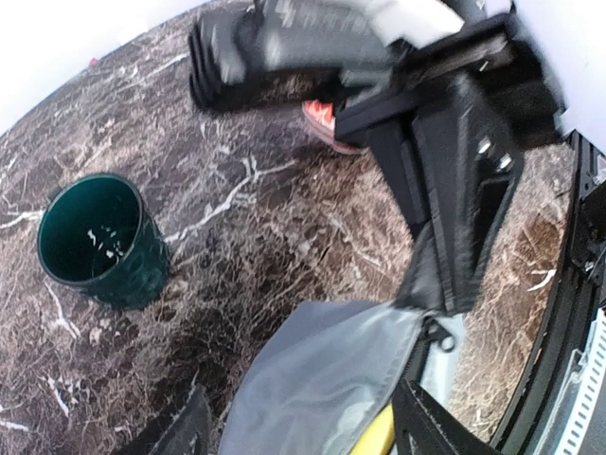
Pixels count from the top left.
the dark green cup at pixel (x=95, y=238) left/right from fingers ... left 7.0 in
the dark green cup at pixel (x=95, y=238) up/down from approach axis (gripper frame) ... down 0.8 in
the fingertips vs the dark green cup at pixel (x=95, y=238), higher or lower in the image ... lower
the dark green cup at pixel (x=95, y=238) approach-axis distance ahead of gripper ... 6.3 in
